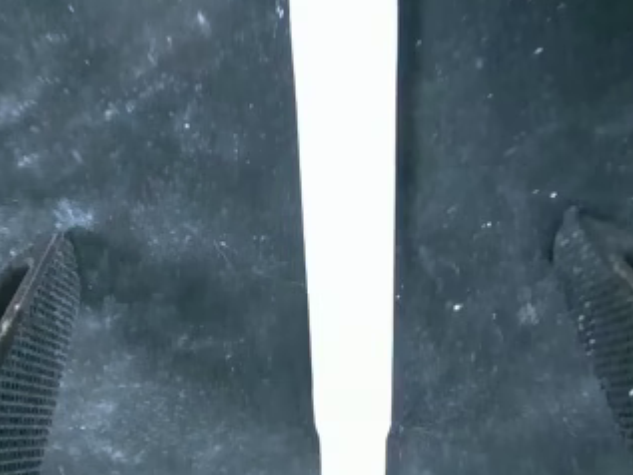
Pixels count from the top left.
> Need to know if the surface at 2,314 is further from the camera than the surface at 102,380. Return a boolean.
False
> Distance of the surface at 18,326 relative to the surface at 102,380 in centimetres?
It's about 4.7cm.
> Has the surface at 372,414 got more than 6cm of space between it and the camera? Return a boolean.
True
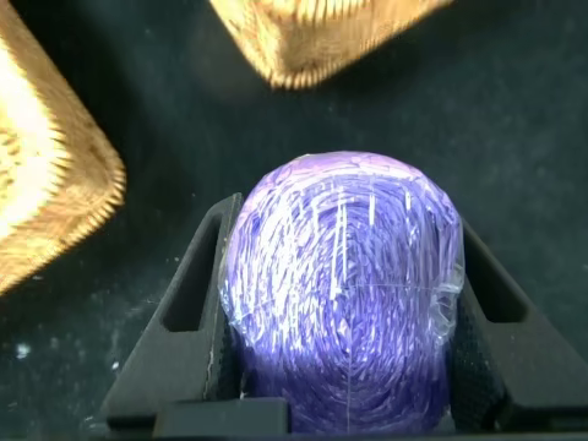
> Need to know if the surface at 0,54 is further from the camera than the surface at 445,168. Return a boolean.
False
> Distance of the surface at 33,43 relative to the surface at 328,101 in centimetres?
It's about 13.8cm.
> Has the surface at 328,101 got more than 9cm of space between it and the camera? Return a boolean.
True
